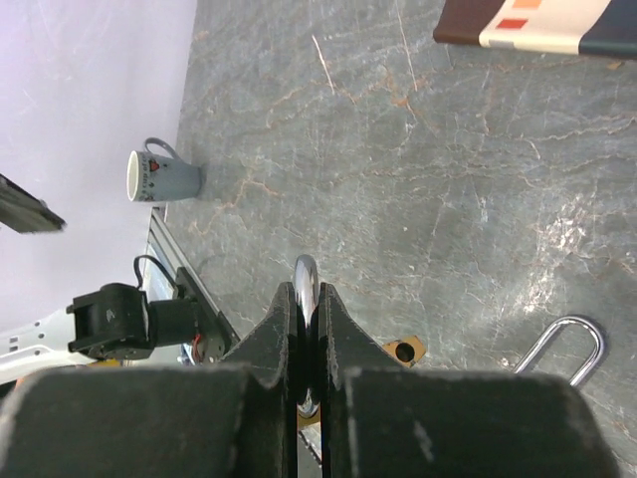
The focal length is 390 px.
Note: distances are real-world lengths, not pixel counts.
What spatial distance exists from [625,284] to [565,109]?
8.6cm

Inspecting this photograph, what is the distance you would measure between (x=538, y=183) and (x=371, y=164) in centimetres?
12.1

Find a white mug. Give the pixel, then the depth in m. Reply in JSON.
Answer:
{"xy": [159, 177], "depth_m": 0.521}

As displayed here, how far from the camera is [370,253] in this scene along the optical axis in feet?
0.950

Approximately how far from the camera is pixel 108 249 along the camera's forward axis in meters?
0.756

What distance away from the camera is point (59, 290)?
2.423 feet

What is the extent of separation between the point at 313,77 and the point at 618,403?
0.314 metres

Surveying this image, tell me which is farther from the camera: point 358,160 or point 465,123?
point 358,160

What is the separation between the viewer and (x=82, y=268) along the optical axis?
0.743 m

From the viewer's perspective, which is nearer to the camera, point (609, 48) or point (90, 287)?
point (609, 48)

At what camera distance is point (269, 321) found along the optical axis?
0.104 meters

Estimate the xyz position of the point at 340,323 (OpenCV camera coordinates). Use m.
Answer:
(0.006, 0.022, 0.103)

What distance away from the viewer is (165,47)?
0.656 metres

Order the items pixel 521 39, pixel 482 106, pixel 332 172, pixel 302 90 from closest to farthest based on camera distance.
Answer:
pixel 521 39, pixel 482 106, pixel 332 172, pixel 302 90

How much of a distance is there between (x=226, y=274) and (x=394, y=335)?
279mm

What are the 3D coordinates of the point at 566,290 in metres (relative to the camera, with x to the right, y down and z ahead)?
(0.120, 0.024, 0.185)

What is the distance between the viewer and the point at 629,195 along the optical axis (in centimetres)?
16.6

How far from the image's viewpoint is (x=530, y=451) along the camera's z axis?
0.099 ft
